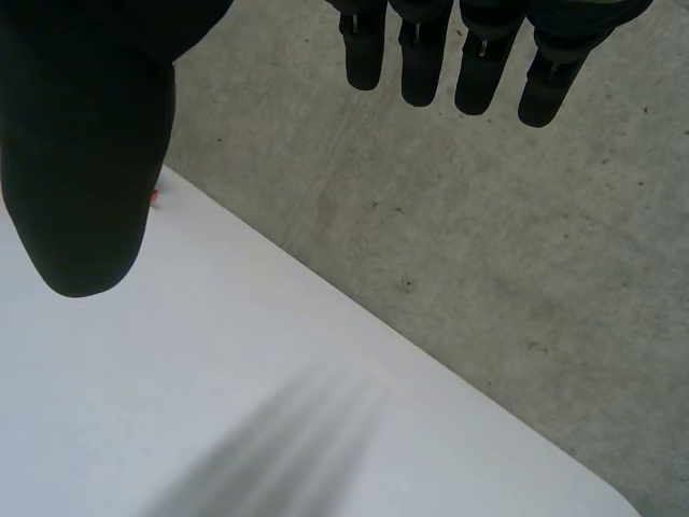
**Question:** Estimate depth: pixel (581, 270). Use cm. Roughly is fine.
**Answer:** 58 cm.

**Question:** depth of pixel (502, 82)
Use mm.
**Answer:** 589 mm.

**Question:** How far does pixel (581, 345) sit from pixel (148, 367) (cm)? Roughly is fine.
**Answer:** 56 cm.

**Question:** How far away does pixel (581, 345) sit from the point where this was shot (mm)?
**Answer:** 596 mm.

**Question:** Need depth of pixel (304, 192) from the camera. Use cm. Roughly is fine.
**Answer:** 72 cm.

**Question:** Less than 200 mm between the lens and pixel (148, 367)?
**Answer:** Nope.

